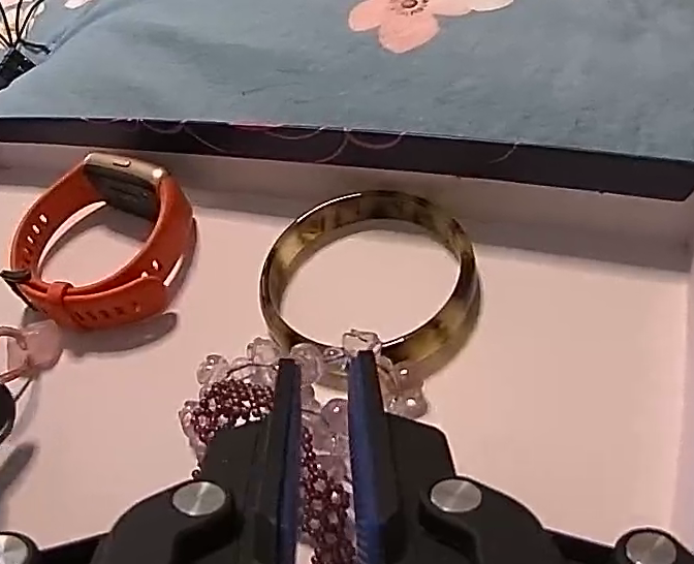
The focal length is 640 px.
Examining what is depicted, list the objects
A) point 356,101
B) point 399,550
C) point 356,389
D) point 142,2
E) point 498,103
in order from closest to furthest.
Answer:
point 399,550
point 356,389
point 498,103
point 356,101
point 142,2

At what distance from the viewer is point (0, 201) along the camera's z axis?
251 mm

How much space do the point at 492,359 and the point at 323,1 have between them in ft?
1.045

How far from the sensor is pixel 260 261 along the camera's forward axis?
0.198m

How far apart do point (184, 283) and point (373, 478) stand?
0.128 metres

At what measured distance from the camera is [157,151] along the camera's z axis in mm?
218

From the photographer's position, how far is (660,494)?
129 mm

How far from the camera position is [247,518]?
81 mm

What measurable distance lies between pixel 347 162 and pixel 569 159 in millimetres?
67

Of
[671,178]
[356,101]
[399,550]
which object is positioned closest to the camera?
[399,550]

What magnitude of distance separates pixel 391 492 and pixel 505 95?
295mm

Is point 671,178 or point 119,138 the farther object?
point 119,138

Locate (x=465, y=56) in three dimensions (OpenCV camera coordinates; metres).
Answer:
(0.071, -0.131, 0.352)

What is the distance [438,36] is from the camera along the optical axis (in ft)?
1.192

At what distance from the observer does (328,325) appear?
17.8 cm

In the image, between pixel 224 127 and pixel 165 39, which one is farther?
pixel 165 39

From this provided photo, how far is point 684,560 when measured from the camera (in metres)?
0.066

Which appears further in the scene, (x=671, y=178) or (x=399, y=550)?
(x=671, y=178)

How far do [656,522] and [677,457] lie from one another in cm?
1.7

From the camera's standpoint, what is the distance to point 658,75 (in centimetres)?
31.5

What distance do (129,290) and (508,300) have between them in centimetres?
11.0

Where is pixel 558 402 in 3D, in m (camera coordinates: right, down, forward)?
(0.052, 0.030, 0.150)

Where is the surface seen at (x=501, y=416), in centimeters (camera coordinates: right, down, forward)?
(3.8, 3.4, 15.2)
